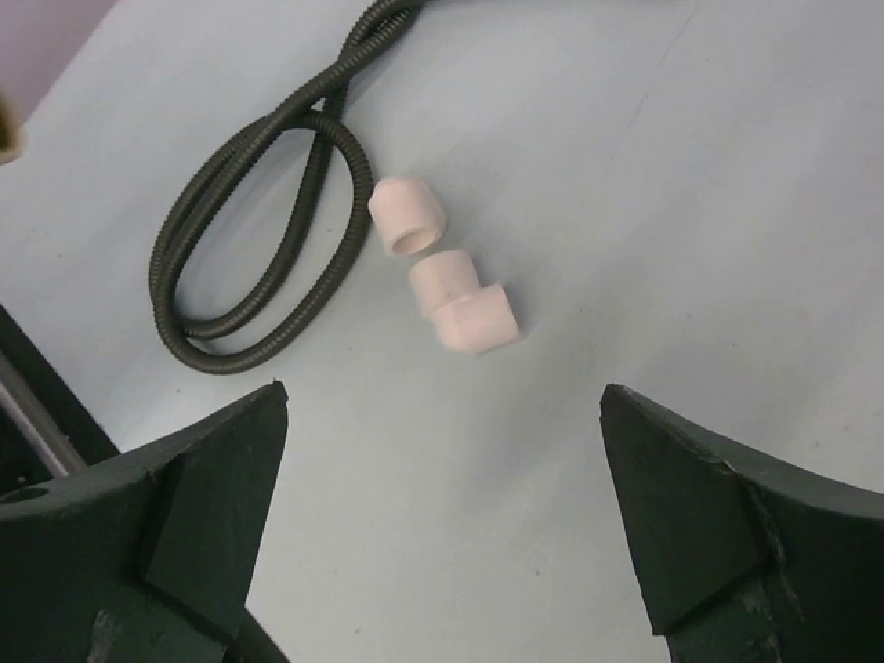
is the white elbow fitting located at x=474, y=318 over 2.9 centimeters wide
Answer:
Yep
